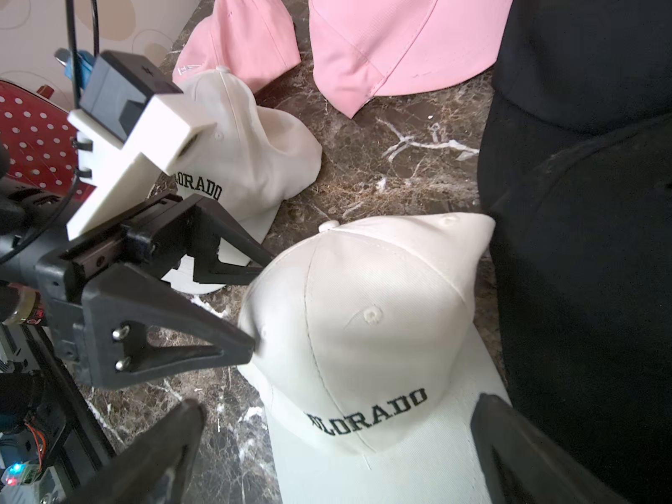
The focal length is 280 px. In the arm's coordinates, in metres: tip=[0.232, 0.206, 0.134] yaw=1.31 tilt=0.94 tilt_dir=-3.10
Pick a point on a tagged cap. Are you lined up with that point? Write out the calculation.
Tagged cap: pixel (371, 370)
Where the gripper would land if lowered straight down: (381, 403)
Gap right in the picture ≈ -0.002 m
Gap up in the picture ≈ 0.013 m
Picture right, in the arm's axes = (cos(yaw), sin(yaw)) = (cos(1.31), sin(1.31)) = (0.258, 0.966)
Picture up, in the arm's axes = (-sin(yaw), cos(yaw)) = (-0.966, 0.258)
Move = gap right × picture right + gap up × picture up = -0.002 × (0.258, 0.966) + 0.013 × (-0.966, 0.258) = (-0.013, 0.001) m
Target = tip + move = (0.232, 0.206) + (-0.013, 0.001) = (0.219, 0.207) m
Length of the move = √((-0.013)² + 0.001²) = 0.013 m
Lined up (within 0.02 m)? 0.013 < 0.02, so yes
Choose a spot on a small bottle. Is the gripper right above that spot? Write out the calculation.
Small bottle: pixel (7, 308)
Where the gripper would land if lowered straight down: (381, 403)
Gap right in the picture ≈ -0.415 m
Gap up in the picture ≈ 0.075 m
Picture right, in the arm's axes = (cos(yaw), sin(yaw)) = (cos(1.31), sin(1.31)) = (0.258, 0.966)
Picture up, in the arm's axes = (-sin(yaw), cos(yaw)) = (-0.966, 0.258)
Move = gap right × picture right + gap up × picture up = -0.415 × (0.258, 0.966) + 0.075 × (-0.966, 0.258) = (-0.180, -0.382) m
Target = tip + move = (0.232, 0.206) + (-0.180, -0.382) = (0.052, -0.176) m
Length of the move = √((-0.180)² + (-0.382)²) = 0.422 m
Lined up (within 0.02 m)? 0.422 ≥ 0.02, so no
